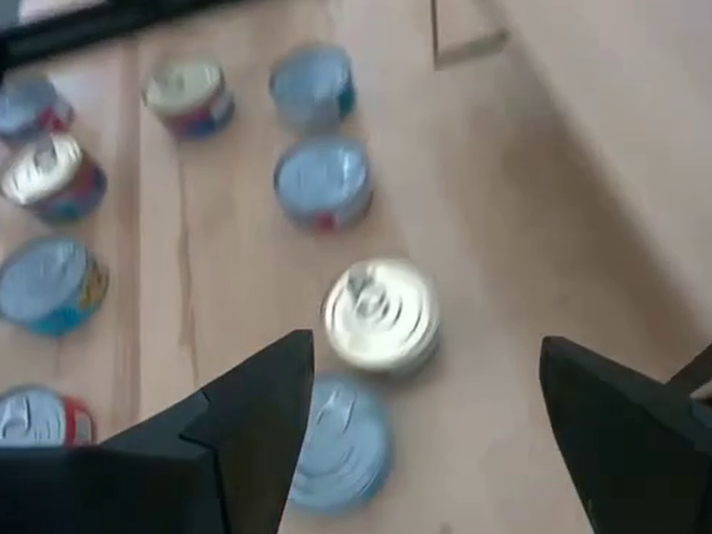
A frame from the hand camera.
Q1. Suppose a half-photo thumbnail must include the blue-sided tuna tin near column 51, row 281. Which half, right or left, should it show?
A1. Left

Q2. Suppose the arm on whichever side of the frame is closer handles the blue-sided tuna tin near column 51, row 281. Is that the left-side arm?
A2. Yes

